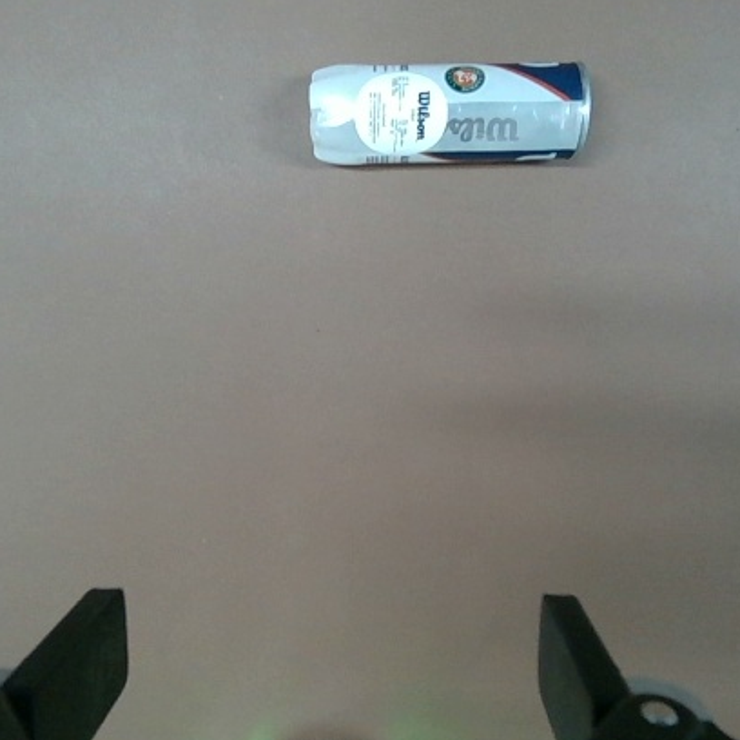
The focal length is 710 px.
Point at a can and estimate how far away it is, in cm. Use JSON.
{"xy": [468, 111], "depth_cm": 53.2}
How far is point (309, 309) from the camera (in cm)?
63.3
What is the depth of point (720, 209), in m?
0.615
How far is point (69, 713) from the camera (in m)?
0.124
